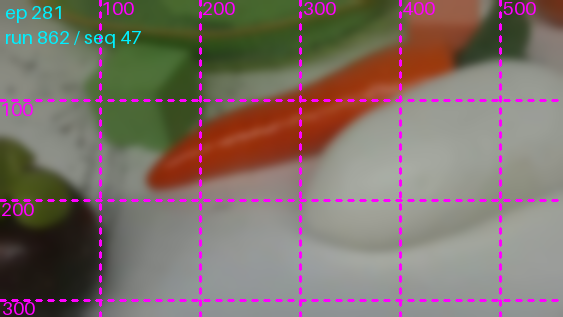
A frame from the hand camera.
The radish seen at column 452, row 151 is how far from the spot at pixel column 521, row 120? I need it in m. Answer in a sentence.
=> Measured in 3D, the distance from the spot at pixel column 521, row 120 to the radish seen at column 452, row 151 is 0.032 metres.
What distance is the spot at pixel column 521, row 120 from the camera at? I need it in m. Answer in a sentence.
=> The spot at pixel column 521, row 120 sits 0.275 metres from the camera.
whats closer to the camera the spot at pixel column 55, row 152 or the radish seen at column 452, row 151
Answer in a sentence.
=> Looking at the spot at pixel column 55, row 152 and the radish seen at column 452, row 151, the camera sits closer to the radish seen at column 452, row 151.
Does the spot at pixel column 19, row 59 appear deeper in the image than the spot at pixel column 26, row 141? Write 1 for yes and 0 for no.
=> 1
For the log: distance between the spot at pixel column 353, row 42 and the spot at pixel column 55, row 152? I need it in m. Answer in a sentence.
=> The estimated distance from the spot at pixel column 55, row 152 to the spot at pixel column 353, row 42 is 0.161 metres.
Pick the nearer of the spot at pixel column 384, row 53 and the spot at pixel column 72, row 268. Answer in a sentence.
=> When the spot at pixel column 384, row 53 and the spot at pixel column 72, row 268 are compared by distance to the camera, the closer is the spot at pixel column 72, row 268.
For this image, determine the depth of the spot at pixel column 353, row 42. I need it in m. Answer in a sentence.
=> The depth of the spot at pixel column 353, row 42 is 0.401 metres.
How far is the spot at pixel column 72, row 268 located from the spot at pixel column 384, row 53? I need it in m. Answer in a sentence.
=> The segment joining the spot at pixel column 72, row 268 and the spot at pixel column 384, row 53 has a length of 0.162 metres.
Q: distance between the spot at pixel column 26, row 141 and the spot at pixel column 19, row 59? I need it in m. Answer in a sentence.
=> The real-world distance between the spot at pixel column 26, row 141 and the spot at pixel column 19, row 59 is approximately 0.076 metres.
